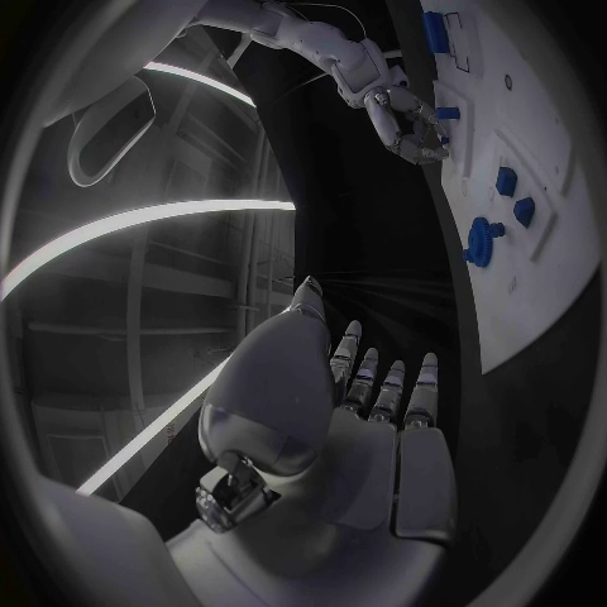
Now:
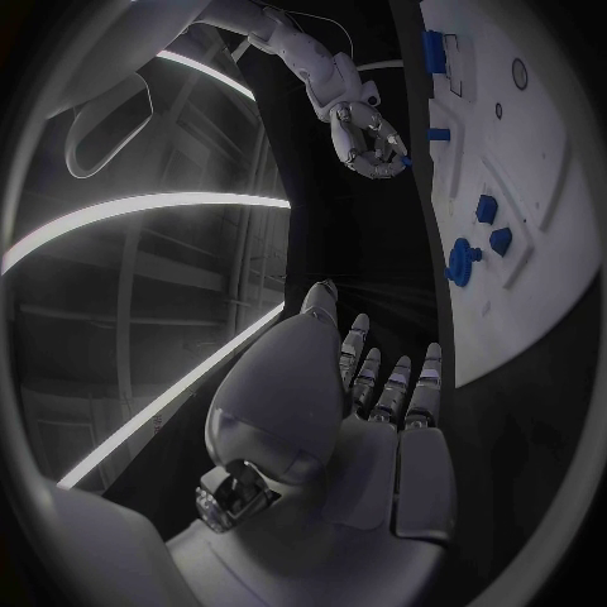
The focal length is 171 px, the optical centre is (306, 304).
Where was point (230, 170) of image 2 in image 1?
[233, 176]
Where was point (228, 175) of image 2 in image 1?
[231, 181]
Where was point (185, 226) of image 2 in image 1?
[190, 236]
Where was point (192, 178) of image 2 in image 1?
[196, 188]
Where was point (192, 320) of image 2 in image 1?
[202, 328]
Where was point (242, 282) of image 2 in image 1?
[250, 287]
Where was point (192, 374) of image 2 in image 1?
[204, 382]
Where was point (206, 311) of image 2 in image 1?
[215, 318]
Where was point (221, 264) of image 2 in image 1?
[229, 271]
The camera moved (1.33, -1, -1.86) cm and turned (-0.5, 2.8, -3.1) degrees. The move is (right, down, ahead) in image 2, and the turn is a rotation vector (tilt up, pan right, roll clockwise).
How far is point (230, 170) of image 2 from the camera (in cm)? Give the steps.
Same point in image 1: (233, 176)
Lens distortion: too large to triangulate
Estimated depth ≈ 222.7 cm
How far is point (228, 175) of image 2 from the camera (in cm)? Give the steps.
Same point in image 1: (231, 181)
Lens distortion: too large to triangulate
Estimated depth ≈ 221.5 cm
